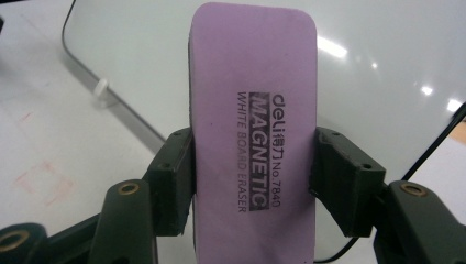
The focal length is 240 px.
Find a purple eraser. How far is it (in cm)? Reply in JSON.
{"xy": [253, 52], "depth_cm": 8.7}
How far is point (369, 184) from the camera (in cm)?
7.0
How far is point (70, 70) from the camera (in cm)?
32.1
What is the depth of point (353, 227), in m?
0.073
